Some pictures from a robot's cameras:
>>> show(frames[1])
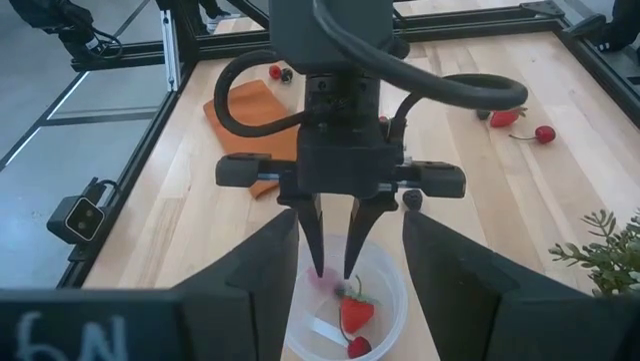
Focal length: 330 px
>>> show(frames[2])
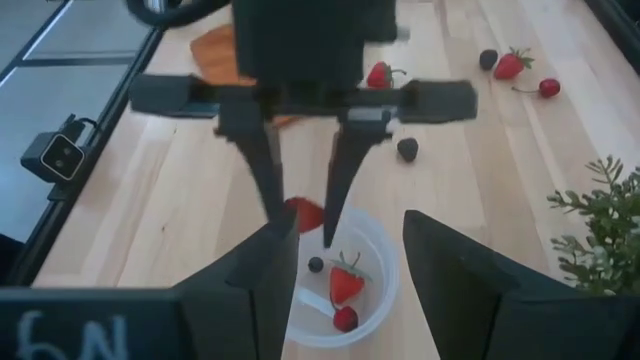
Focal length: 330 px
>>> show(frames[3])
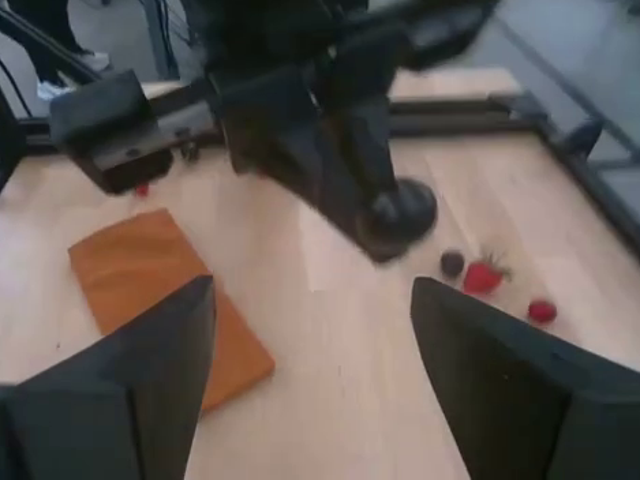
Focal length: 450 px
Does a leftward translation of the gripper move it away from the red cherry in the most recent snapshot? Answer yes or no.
yes
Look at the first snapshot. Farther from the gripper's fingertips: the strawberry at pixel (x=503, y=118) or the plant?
the strawberry
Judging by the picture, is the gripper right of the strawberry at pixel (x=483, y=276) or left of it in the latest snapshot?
left
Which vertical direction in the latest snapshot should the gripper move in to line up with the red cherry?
down
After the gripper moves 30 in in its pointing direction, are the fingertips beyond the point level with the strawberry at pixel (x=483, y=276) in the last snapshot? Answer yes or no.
yes
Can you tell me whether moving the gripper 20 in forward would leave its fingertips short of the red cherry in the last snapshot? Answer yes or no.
no
